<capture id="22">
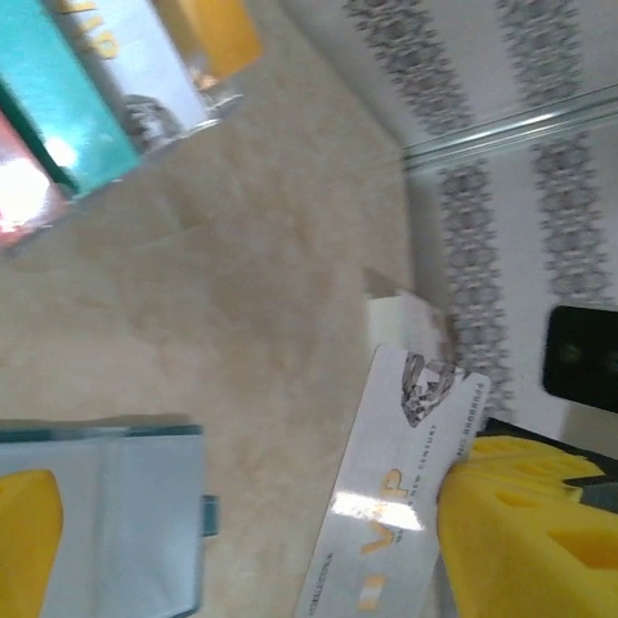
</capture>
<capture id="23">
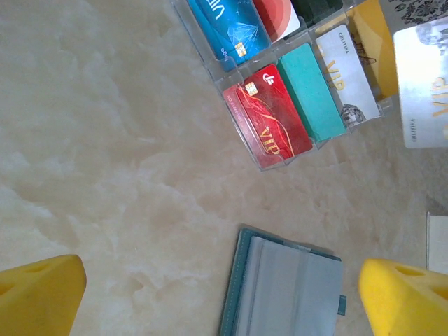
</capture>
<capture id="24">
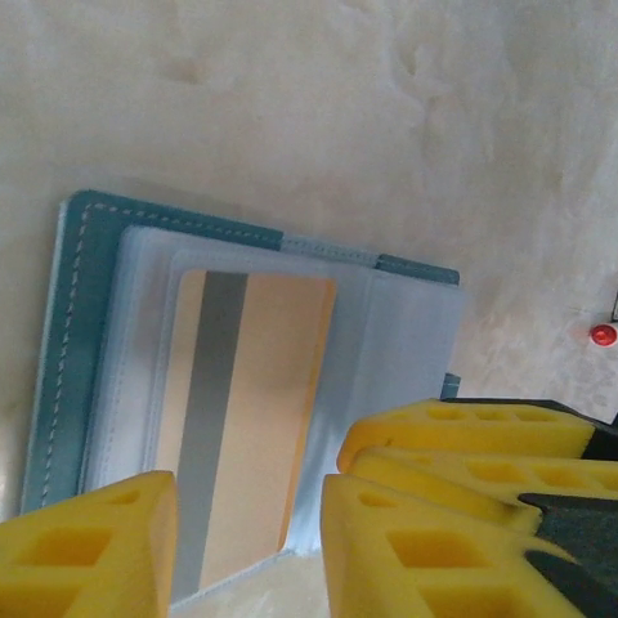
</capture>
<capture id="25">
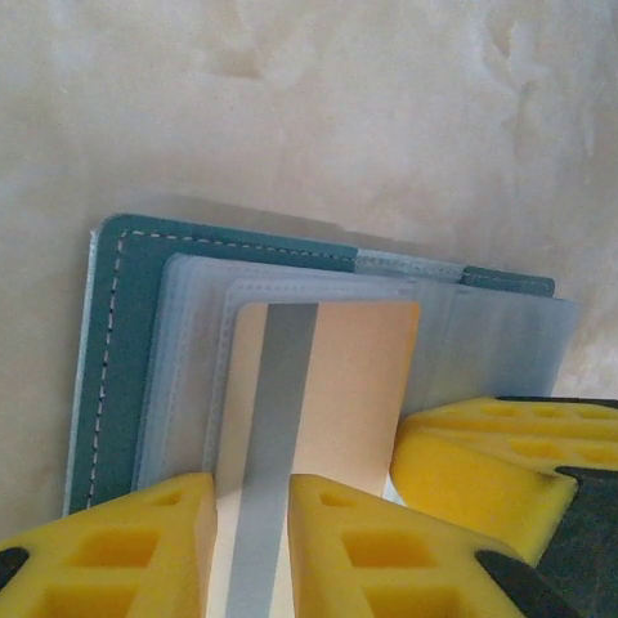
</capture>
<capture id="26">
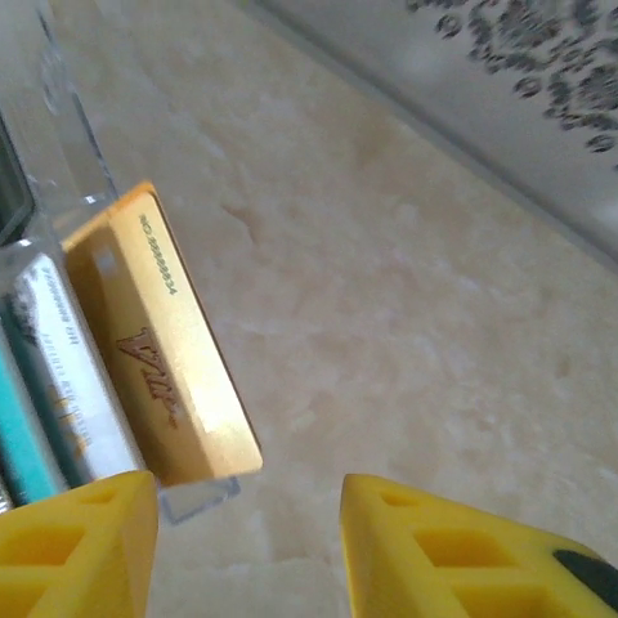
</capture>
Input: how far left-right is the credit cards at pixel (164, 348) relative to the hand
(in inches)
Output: 1.0 inches left, approximately.
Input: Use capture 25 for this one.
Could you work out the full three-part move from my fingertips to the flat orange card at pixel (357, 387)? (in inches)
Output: 0.9 inches right, 0.3 inches up and 1.0 inches forward in the hand's frame.
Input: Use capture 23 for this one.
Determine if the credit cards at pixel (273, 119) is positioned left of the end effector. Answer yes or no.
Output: no
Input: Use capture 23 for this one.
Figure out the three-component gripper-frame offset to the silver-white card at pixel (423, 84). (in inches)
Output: The fingertips need to go 5.4 inches right, 1.7 inches up and 4.8 inches forward.
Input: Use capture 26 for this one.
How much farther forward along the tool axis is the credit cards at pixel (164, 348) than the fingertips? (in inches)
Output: It's 2.5 inches.
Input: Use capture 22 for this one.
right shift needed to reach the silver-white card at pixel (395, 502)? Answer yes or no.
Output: yes
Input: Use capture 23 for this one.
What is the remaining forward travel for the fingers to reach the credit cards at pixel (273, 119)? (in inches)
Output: Roughly 7.1 inches ahead of the tips.
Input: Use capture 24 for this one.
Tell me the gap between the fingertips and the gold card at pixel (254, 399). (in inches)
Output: That's about 1.5 inches.
